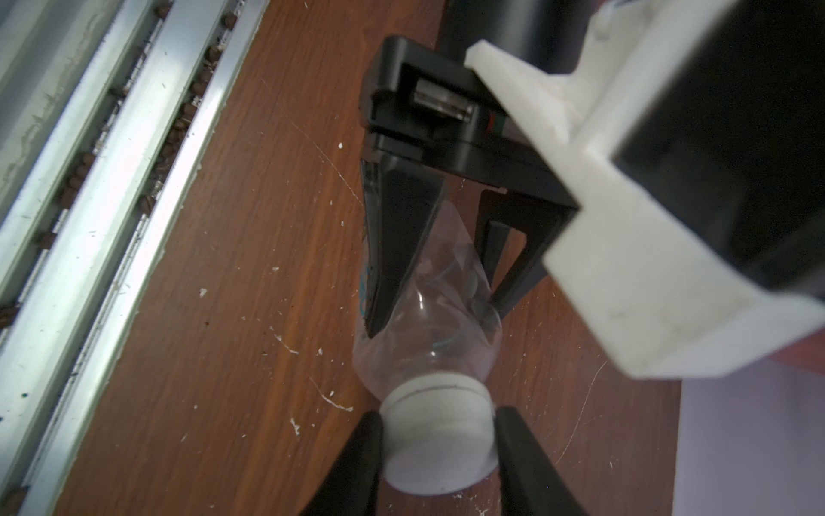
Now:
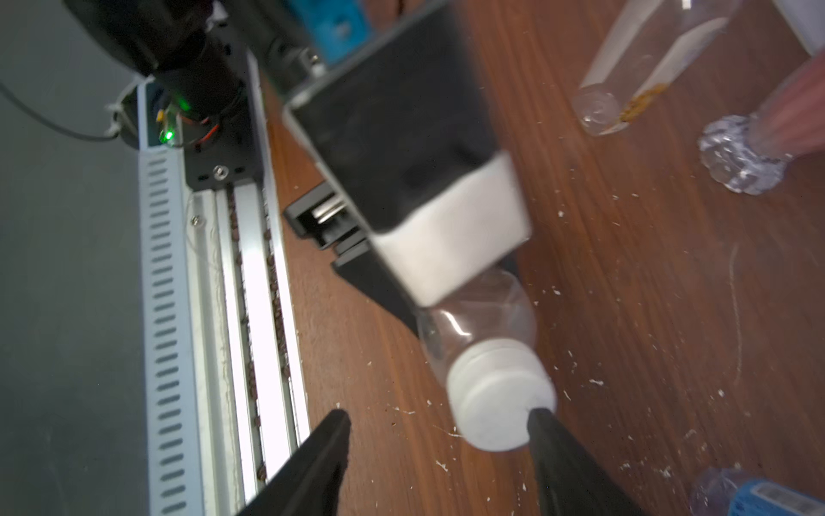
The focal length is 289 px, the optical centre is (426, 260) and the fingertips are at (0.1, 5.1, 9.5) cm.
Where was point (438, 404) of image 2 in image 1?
[329, 359]
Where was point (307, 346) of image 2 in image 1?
[202, 194]
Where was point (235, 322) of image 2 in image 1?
[100, 82]
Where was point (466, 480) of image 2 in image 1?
[312, 453]
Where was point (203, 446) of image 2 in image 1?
out of view
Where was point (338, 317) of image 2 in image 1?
[268, 190]
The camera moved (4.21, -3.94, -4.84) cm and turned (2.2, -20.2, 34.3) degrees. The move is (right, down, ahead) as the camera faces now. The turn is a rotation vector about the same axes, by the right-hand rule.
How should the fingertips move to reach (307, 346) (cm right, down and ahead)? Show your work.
Same point in image 1: (202, 194)
Lens distortion: small, but non-square pixels can throw off triangulation
Depth by eye: about 26.6 cm
Right of the camera: about -11.1 cm
Down from the camera: about 7.5 cm
Offset = (right, down, depth) - fingertips = (-11.1, 7.5, 26.6) - (0.1, 5.1, 9.5) = (-11.2, 2.4, 17.1) cm
Between the fingers? no
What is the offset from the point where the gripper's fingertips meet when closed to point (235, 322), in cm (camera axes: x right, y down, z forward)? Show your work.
Same point in image 1: (100, 82)
Lens distortion: small, but non-square pixels can throw off triangulation
Depth by eye: about 26.9 cm
Right of the camera: about -17.9 cm
Down from the camera: about 5.4 cm
Offset = (right, down, depth) - fingertips = (-17.9, 5.4, 26.9) - (0.1, 5.1, 9.5) = (-18.0, 0.3, 17.4) cm
Between the fingers? no
